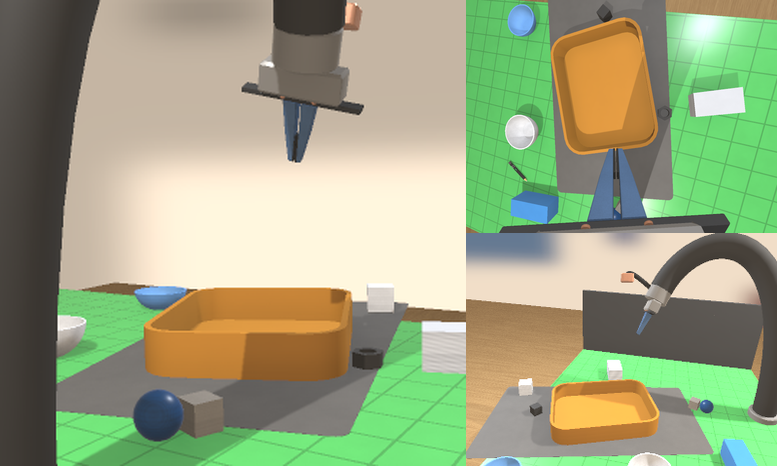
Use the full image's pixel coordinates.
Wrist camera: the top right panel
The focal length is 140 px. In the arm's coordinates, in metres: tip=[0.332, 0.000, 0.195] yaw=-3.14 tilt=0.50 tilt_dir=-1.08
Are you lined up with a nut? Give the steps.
Nut: pixel (669, 115)
Going straight down, the gripper lands at: (636, 128)
Offset right in the picture ≈ 0.080 m
Offset up in the picture ≈ 0.034 m
Picture right, in the arm's axes = (cos(yaw), sin(yaw)) = (cos(-3.14), sin(-3.14)) = (-1.000, -0.002)
Picture up, in the arm's axes = (-sin(yaw), cos(yaw)) = (0.002, -1.000)
Move = offset right × picture right + offset up × picture up = 0.080 × (-1.000, -0.002) + 0.034 × (0.002, -1.000) = (-0.080, -0.034) m
Goal = tip + move = (0.332, 0.000) + (-0.080, -0.034) = (0.252, -0.034) m
Length of the move = √((-0.080)² + (-0.034)²) = 0.087 m
Lined up (within 0.02 m)? 0.087 ≥ 0.02, so no
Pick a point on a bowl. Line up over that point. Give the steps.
Bowl: pixel (521, 131)
Going straight down, the gripper lands at: (636, 128)
Offset right in the picture ≈ -0.356 m
Offset up in the picture ≈ -0.010 m
Picture right, in the arm's axes = (cos(yaw), sin(yaw)) = (cos(-3.14), sin(-3.14)) = (-1.000, -0.002)
Picture up, in the arm's axes = (-sin(yaw), cos(yaw)) = (0.002, -1.000)
Move = offset right × picture right + offset up × picture up = -0.356 × (-1.000, -0.002) + (-0.010) × (0.002, -1.000) = (0.356, 0.011) m
Goal = tip + move = (0.332, 0.000) + (0.356, 0.011) = (0.688, 0.011) m
Length of the move = √(0.356² + 0.011²) = 0.356 m
Lined up already (within 0.02 m)? 0.356 ≥ 0.02, so no
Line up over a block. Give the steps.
Block: pixel (717, 102)
Going straight down, the gripper lands at: (636, 128)
Offset right in the picture ≈ 0.172 m
Offset up in the picture ≈ 0.059 m
Picture right, in the arm's axes = (cos(yaw), sin(yaw)) = (cos(-3.14), sin(-3.14)) = (-1.000, -0.002)
Picture up, in the arm's axes = (-sin(yaw), cos(yaw)) = (0.002, -1.000)
Move = offset right × picture right + offset up × picture up = 0.172 × (-1.000, -0.002) + 0.059 × (0.002, -1.000) = (-0.172, -0.059) m
Goal = tip + move = (0.332, 0.000) + (-0.172, -0.059) = (0.160, -0.059) m
Length of the move = √((-0.172)² + (-0.059)²) = 0.182 m
Lined up already (within 0.02 m)? 0.182 ≥ 0.02, so no
